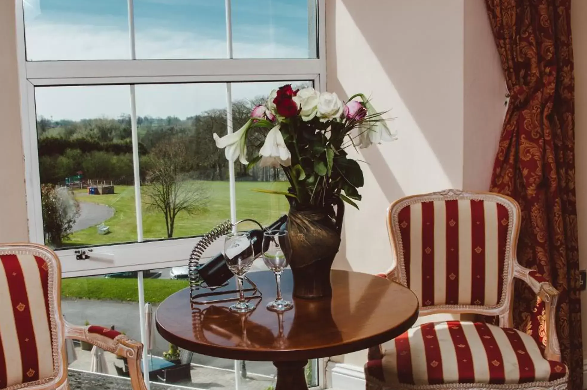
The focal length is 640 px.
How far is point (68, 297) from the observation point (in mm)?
2692

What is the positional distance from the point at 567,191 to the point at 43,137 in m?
2.28

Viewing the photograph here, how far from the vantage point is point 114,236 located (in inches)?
108

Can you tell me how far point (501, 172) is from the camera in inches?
110

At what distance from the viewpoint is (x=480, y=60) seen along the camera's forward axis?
2770mm

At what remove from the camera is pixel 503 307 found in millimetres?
2580

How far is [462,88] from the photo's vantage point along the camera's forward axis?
273cm

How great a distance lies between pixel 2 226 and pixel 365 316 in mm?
1480

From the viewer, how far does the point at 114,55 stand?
2694 mm

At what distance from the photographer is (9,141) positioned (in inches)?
97.1

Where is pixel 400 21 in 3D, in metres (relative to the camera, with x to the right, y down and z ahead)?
(0.48, -0.78, 2.91)

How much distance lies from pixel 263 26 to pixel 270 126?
1277 mm

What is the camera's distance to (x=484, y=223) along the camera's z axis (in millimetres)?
2582

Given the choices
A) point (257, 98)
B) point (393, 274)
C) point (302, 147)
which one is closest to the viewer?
point (302, 147)

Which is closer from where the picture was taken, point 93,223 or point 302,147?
point 302,147

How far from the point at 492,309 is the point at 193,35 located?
5.67 ft

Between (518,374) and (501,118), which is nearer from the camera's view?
(518,374)

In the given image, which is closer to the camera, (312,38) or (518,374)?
(518,374)

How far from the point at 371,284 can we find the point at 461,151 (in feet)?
2.80

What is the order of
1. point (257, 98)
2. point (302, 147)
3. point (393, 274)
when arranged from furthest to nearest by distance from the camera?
point (257, 98) → point (393, 274) → point (302, 147)

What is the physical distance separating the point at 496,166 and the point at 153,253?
1.55 meters

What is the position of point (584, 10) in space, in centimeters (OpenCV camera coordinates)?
(133, -85, 305)

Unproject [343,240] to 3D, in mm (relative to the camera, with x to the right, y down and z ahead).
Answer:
(249, 231, 3220)
